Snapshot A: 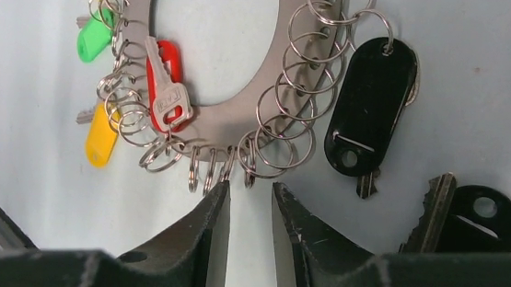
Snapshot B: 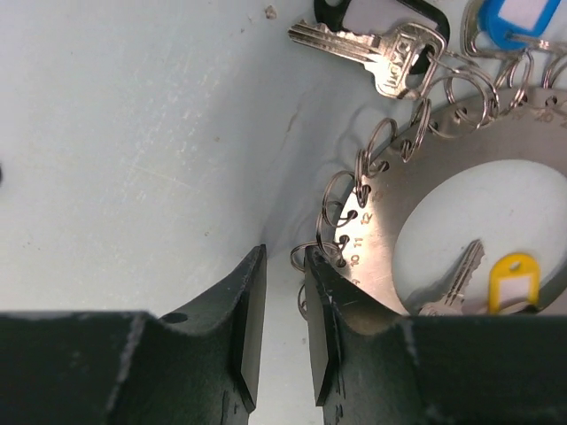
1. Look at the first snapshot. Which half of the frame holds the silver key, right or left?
left
